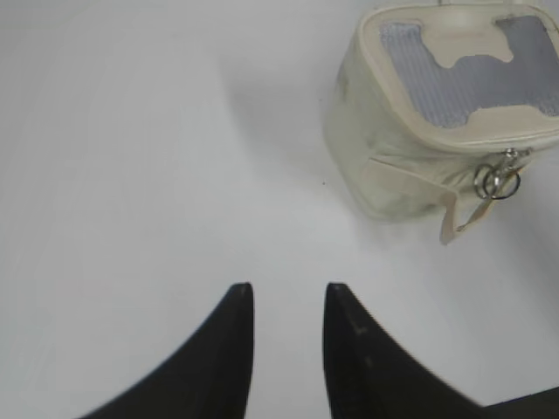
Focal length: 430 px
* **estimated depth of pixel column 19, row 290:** 14 in.
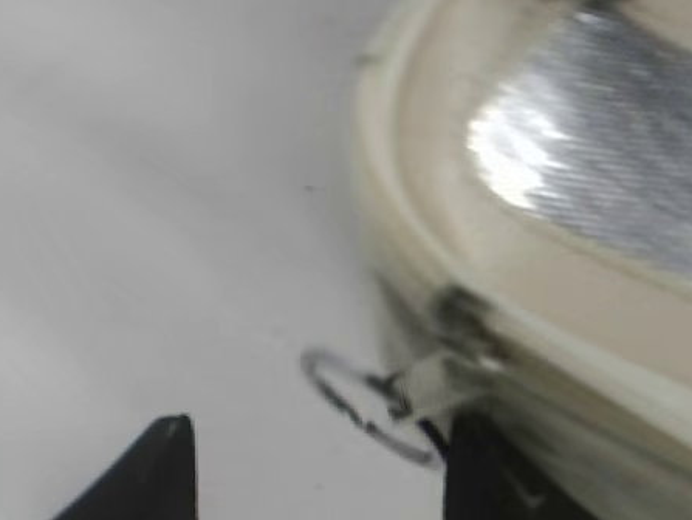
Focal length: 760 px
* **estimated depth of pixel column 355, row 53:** 12 in.
